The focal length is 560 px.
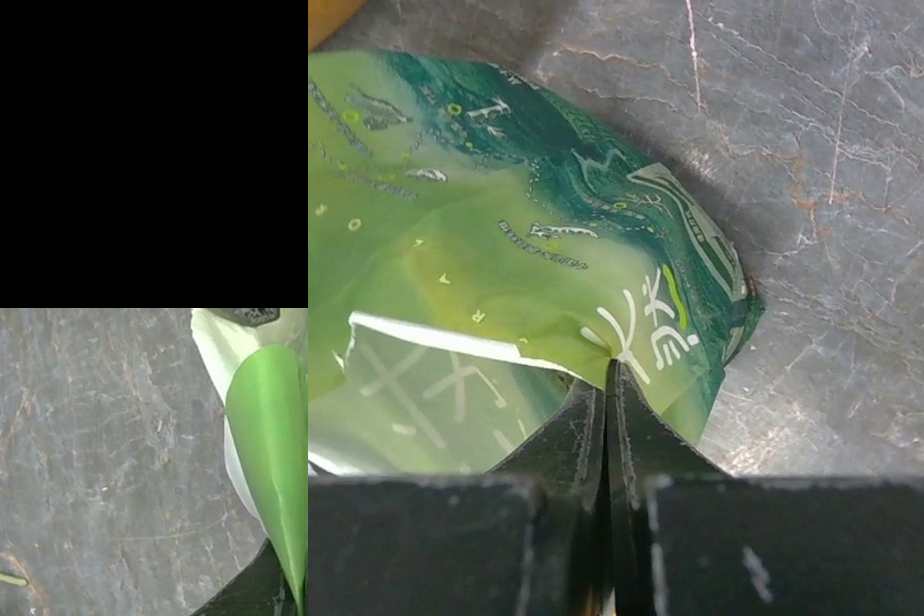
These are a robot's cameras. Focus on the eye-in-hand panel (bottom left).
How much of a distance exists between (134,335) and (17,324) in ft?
0.491

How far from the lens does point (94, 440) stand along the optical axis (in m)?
0.541

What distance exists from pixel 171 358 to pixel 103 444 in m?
0.105

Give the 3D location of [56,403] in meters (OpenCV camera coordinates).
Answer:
(-0.087, -0.055, 0.571)

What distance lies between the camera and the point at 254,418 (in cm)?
11.4

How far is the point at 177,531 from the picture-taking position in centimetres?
48.4

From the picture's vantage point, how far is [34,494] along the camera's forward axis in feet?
1.944

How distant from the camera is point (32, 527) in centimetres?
59.5

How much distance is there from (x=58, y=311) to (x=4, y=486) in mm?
184

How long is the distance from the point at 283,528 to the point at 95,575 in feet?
1.491

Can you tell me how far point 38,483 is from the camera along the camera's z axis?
0.589 metres

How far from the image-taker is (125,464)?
51.8 cm

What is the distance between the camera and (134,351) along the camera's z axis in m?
0.509

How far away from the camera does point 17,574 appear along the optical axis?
61.1cm

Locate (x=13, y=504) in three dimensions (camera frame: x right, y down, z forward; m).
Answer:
(-0.133, 0.042, 0.612)

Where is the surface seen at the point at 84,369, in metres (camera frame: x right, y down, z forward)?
(-0.060, -0.085, 0.547)
